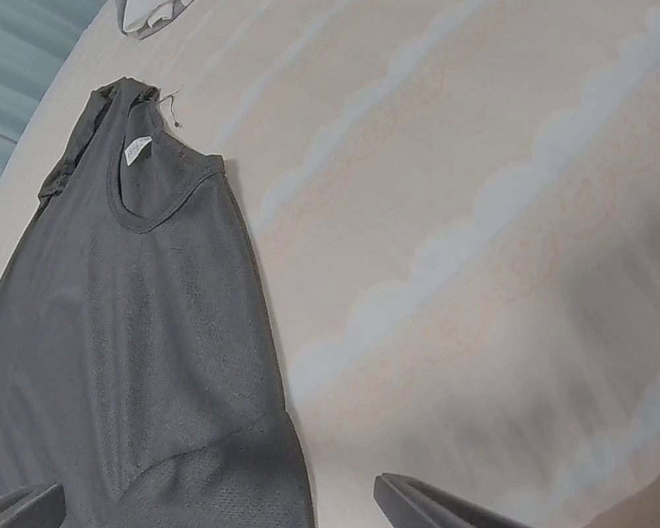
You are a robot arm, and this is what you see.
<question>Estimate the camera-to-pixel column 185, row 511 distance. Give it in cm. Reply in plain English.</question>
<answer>Seen from the camera, pixel column 185, row 511 lies at a depth of 11.2 cm.</answer>
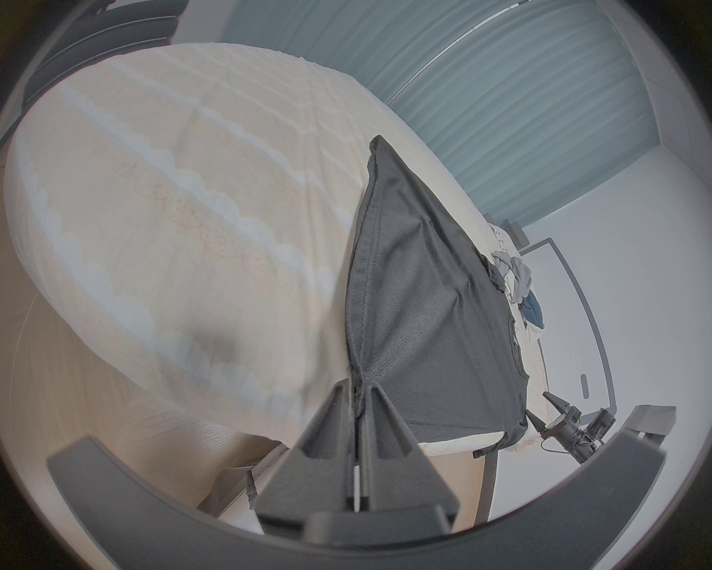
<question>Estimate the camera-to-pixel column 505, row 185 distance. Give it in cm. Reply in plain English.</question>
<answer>Seen from the camera, pixel column 505, row 185 lies at a depth of 131.2 cm.</answer>
